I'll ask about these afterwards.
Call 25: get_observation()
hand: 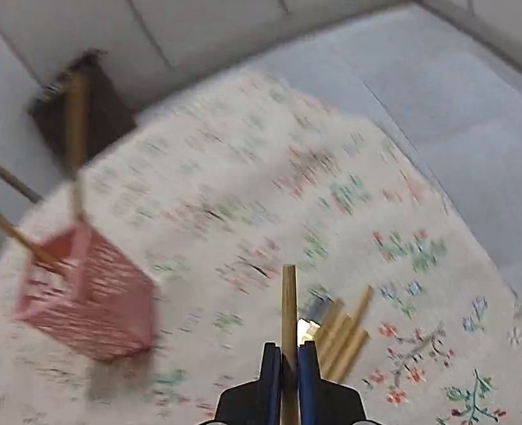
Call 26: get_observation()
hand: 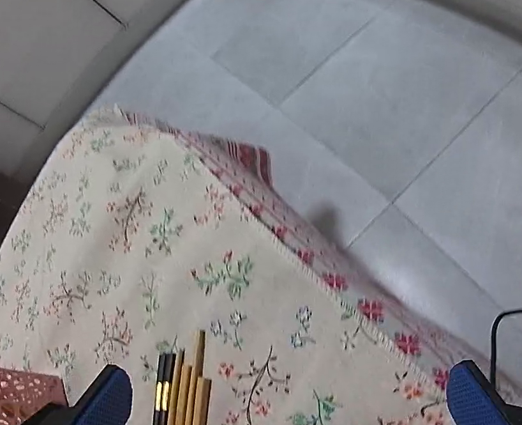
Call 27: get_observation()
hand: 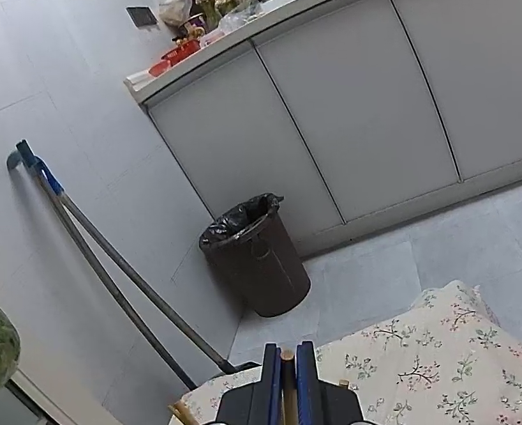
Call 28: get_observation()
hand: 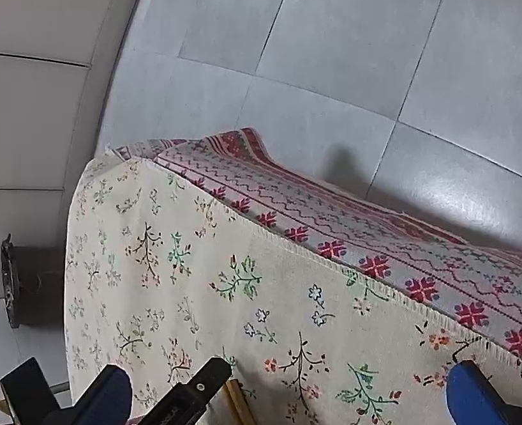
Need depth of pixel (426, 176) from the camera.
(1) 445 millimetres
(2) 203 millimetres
1
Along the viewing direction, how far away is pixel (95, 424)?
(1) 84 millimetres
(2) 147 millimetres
1
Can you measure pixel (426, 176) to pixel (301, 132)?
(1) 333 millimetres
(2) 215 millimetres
2
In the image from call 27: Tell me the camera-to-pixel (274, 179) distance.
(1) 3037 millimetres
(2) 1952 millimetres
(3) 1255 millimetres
3
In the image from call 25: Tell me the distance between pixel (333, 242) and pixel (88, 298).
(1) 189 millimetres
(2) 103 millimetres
1
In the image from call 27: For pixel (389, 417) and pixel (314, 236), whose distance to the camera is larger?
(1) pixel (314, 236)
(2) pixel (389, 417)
1
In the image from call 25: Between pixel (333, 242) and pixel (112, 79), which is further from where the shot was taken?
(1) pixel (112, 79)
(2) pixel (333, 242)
1
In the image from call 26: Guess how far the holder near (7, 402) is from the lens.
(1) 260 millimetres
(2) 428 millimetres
1
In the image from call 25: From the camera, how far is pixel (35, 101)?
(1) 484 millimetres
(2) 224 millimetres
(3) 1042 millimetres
3
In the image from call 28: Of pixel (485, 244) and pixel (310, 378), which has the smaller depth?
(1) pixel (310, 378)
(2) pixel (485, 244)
1
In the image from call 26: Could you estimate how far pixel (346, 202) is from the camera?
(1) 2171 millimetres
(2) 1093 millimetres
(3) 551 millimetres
3
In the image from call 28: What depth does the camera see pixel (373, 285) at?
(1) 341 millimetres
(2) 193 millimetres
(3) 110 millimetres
2
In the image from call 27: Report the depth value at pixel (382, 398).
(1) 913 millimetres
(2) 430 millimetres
2
